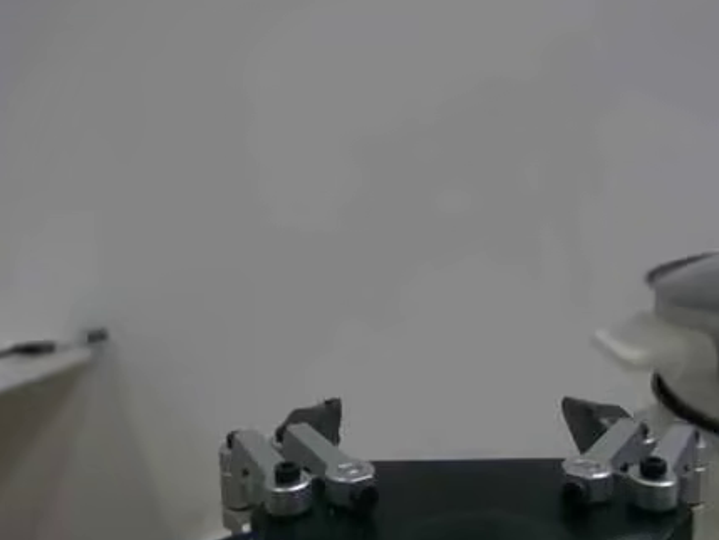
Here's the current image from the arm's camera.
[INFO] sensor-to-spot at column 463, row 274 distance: 59.7cm
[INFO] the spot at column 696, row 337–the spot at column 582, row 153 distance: 36.1cm
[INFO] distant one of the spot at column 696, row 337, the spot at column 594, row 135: The spot at column 594, row 135
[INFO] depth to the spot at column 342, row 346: 61.4cm
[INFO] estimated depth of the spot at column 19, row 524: 65.2cm
